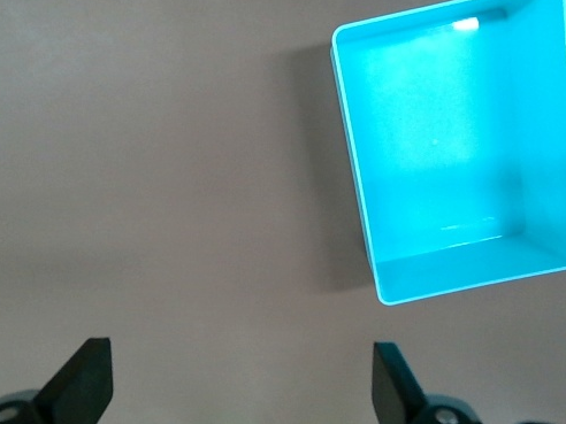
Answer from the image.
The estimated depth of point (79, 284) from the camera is 24.7 in.
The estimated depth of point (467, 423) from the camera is 4.2 in.
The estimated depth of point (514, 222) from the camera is 23.9 in.
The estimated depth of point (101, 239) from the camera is 24.0 in.
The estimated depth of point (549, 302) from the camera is 25.3 in.
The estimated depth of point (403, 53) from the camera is 21.7 in.
